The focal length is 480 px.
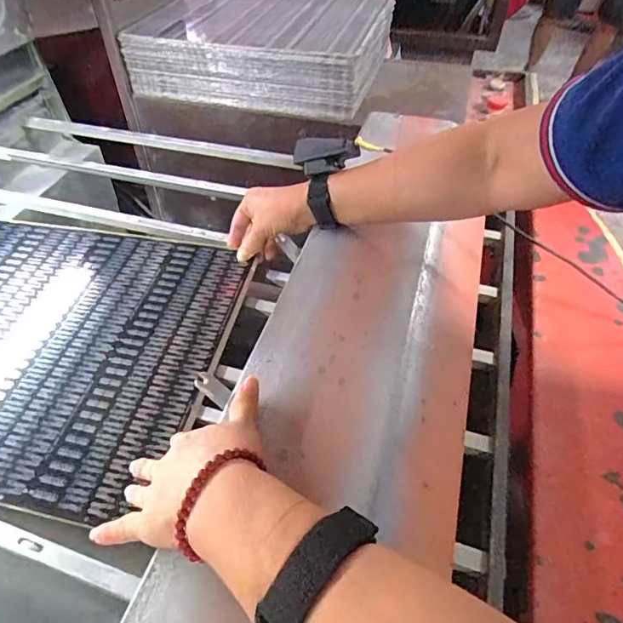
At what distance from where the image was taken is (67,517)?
0.388 metres

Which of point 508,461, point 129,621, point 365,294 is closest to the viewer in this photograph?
point 129,621

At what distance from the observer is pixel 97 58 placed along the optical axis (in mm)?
924

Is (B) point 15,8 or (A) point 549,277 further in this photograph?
(B) point 15,8

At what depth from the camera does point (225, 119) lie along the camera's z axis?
894mm

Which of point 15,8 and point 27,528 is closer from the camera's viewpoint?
point 27,528

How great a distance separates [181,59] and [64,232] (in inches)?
16.18

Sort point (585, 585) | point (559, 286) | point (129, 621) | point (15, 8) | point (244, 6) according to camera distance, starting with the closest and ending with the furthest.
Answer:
point (129, 621) < point (585, 585) < point (559, 286) < point (15, 8) < point (244, 6)

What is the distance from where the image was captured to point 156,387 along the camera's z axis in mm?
467

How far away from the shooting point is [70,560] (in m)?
0.369

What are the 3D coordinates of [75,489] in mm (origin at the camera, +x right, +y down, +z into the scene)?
(-201, 151, 401)

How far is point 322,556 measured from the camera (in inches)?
8.58

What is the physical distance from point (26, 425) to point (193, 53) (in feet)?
2.229

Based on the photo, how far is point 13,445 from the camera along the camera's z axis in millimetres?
426

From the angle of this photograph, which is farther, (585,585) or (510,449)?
(510,449)

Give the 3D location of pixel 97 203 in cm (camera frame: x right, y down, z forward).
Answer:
(-48.5, -24.4, 105.2)

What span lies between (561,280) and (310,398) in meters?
0.355

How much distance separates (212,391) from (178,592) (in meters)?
0.150

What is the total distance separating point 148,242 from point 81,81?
0.621 meters

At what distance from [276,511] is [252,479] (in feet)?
0.088

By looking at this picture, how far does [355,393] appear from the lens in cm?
40.2

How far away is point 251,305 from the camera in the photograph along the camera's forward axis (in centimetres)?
55.0

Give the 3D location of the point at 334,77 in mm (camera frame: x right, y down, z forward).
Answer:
(36, -385, 776)
